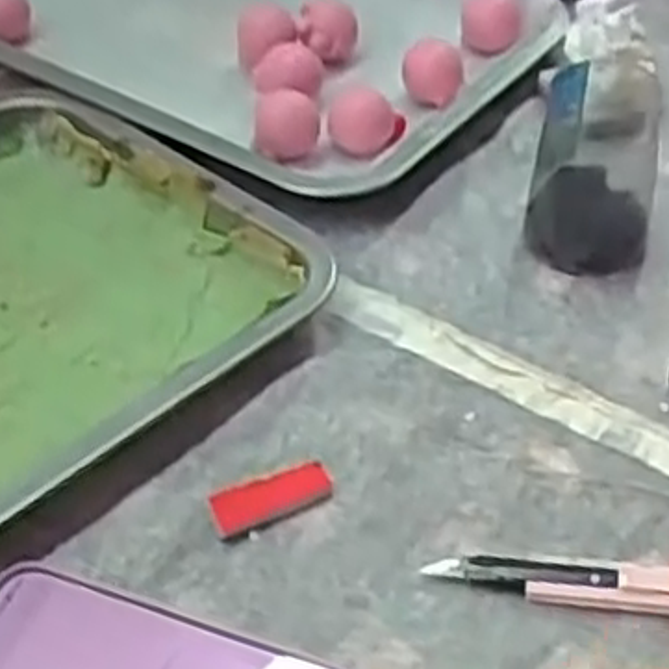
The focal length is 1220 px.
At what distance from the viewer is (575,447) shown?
0.43 m

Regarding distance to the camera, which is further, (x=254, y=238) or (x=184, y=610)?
(x=254, y=238)

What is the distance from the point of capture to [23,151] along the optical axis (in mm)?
583

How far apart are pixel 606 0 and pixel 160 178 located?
0.728ft

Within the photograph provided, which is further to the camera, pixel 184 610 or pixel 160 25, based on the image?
pixel 160 25

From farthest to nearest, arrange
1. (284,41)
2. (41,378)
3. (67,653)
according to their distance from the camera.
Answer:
1. (284,41)
2. (41,378)
3. (67,653)

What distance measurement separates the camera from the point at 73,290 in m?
0.51

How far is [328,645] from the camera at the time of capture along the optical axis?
37.3 cm

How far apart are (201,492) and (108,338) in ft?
0.32

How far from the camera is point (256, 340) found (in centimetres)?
45.9

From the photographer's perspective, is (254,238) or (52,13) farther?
(52,13)

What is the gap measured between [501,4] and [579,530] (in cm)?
32.2

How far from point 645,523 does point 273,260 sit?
18.6 centimetres

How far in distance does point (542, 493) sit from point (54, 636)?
0.17 meters

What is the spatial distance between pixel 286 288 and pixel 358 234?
5.5 centimetres

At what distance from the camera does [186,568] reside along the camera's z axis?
398 millimetres

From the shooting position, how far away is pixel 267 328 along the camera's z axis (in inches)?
18.23

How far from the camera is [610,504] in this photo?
41.2 centimetres

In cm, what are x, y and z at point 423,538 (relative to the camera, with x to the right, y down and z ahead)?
(3.0, 6.8, 40.1)

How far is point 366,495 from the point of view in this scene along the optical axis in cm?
41.8

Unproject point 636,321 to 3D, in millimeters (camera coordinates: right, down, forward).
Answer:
(121, -5, 486)

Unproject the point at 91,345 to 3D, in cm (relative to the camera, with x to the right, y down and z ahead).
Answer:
(-9.5, 0.5, 48.4)

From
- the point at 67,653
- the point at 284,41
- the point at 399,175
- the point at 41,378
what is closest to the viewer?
the point at 67,653
